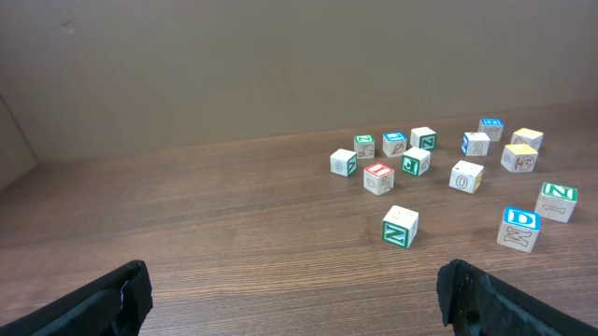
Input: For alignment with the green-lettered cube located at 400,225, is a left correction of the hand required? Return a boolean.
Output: False
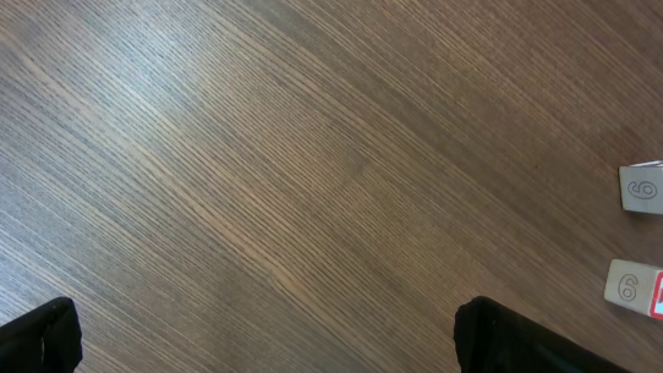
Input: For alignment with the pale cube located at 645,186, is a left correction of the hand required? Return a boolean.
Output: False
